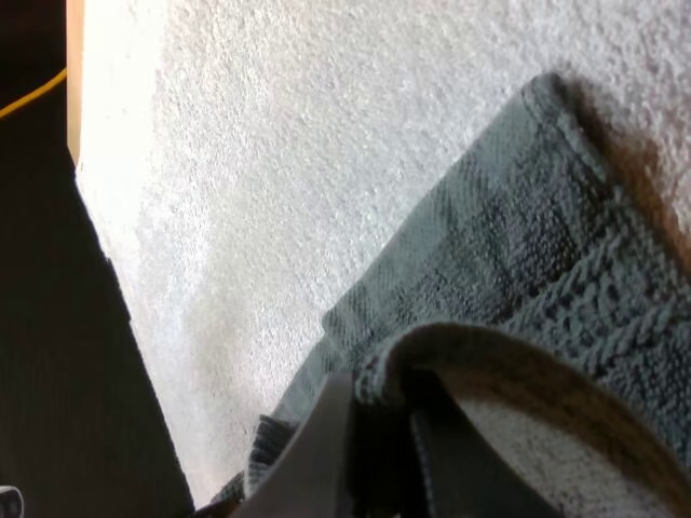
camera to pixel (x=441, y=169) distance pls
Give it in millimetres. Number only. 192
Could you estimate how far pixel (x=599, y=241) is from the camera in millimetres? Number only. 146
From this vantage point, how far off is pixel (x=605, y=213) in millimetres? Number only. 144
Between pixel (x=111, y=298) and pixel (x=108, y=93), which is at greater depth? pixel (x=111, y=298)
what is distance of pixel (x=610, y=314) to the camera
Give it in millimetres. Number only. 148
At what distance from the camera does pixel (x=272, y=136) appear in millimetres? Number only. 284
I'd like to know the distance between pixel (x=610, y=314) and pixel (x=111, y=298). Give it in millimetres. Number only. 674
